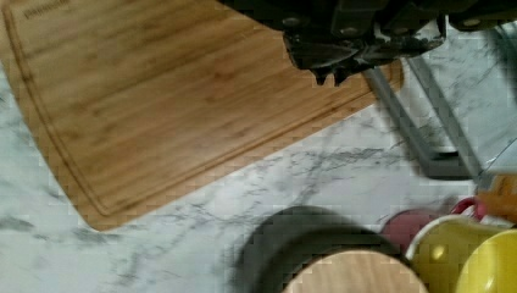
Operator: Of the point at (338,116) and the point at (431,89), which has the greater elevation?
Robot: The point at (431,89).
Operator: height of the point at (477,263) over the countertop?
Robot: 5.1 inches.
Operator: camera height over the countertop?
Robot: 17.4 inches.
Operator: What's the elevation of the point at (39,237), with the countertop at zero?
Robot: 0.0 inches.
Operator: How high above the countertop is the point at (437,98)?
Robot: 3.1 inches.
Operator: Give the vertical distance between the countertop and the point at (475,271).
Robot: 5.0 inches.
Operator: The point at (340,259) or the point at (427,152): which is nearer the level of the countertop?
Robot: The point at (427,152).
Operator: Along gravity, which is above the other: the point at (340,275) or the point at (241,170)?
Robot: The point at (340,275).
